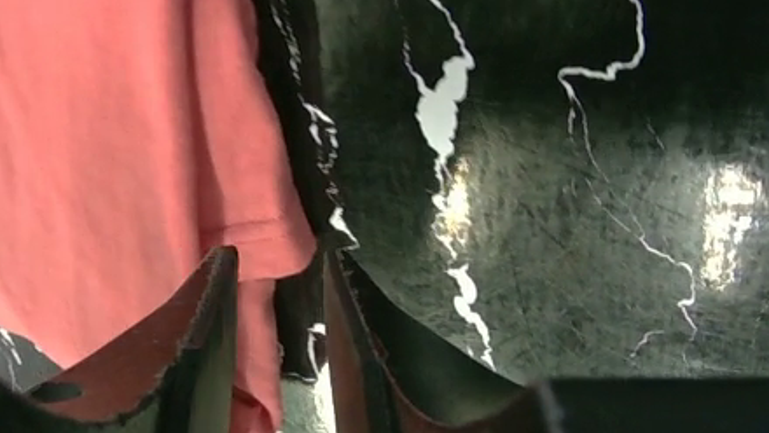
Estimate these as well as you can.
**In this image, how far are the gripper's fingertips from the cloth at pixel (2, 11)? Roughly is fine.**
13 cm

